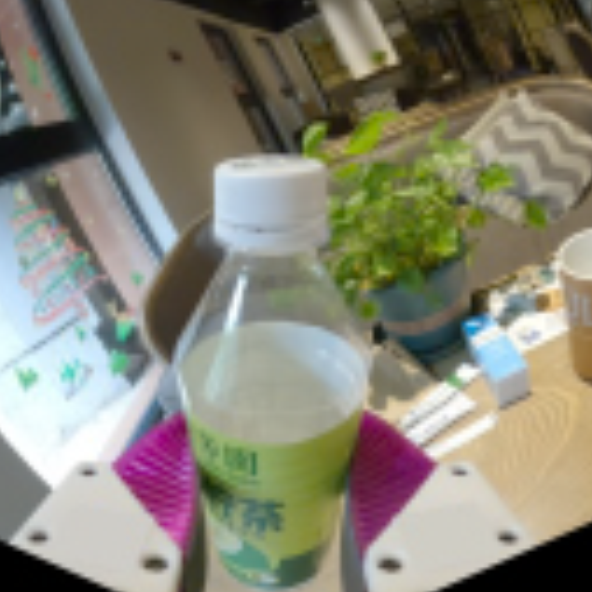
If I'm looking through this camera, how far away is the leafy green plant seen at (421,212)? About 397 mm.
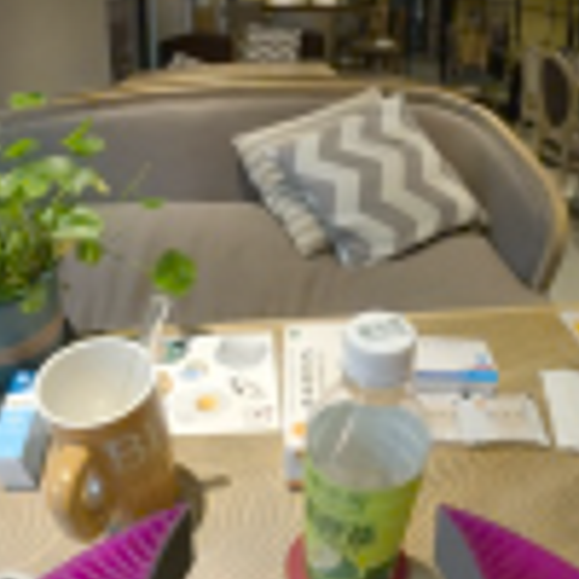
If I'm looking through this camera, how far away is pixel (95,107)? About 1340 mm.
